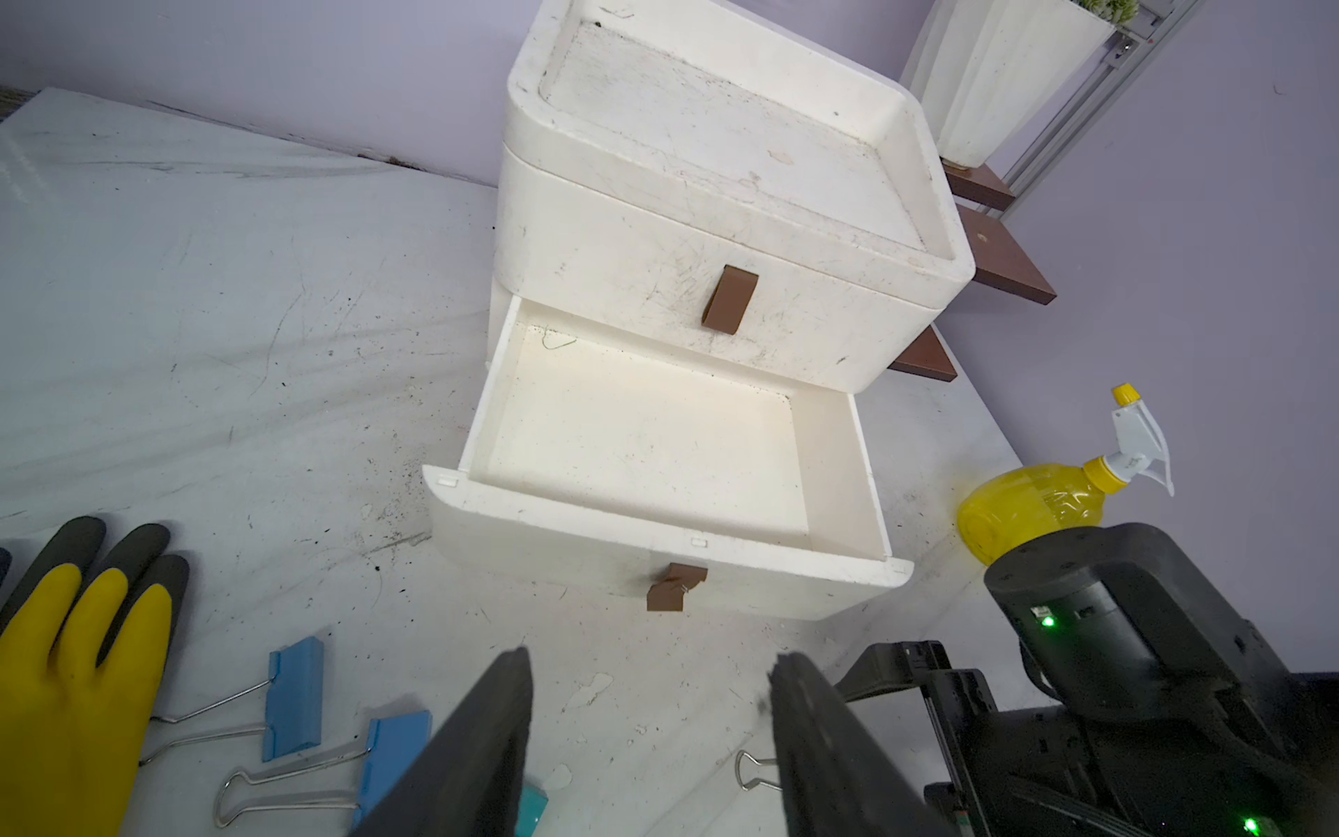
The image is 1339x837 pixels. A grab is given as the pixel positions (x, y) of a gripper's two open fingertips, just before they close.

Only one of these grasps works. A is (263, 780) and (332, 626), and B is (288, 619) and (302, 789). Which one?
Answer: B

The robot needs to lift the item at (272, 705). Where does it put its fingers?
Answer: [[296, 629], [305, 771]]

